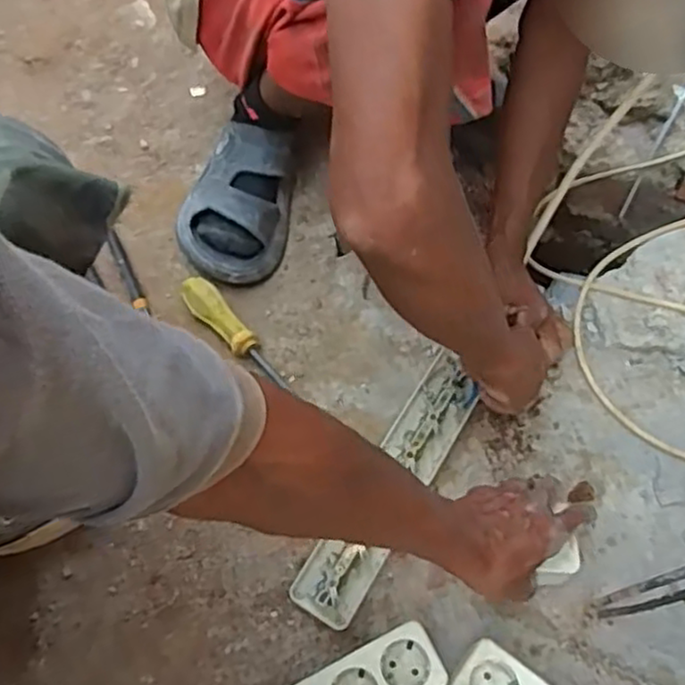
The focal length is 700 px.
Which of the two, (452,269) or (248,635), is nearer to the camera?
(452,269)

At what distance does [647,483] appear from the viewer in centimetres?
65.7

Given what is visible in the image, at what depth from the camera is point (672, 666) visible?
0.573 metres

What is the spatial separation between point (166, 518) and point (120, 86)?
0.606 m

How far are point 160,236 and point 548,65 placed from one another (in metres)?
0.450

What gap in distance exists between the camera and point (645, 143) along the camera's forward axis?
988mm

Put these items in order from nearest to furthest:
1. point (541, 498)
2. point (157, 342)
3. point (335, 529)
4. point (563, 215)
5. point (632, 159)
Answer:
point (157, 342) < point (335, 529) < point (541, 498) < point (632, 159) < point (563, 215)

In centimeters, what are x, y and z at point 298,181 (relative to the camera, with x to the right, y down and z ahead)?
(-5.1, -19.3, 84.1)

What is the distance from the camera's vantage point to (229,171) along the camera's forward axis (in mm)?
764

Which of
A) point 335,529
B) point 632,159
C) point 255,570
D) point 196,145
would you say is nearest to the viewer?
point 335,529

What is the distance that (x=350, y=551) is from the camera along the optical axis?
61.0 centimetres

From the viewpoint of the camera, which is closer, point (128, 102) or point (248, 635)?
point (248, 635)

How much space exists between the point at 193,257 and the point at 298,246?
0.120 meters

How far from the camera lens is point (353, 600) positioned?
0.600 meters

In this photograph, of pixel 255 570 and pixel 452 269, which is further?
pixel 255 570

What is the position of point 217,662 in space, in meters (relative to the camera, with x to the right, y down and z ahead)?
(-0.102, 0.263, 0.585)

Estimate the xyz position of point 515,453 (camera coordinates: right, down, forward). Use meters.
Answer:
(0.169, 0.107, 0.675)

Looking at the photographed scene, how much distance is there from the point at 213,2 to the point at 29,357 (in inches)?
23.15

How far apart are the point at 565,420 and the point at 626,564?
0.145 meters

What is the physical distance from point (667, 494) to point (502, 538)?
0.240 meters

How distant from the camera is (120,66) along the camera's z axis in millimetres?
971

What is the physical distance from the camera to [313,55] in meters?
0.539

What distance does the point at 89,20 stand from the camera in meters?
1.024
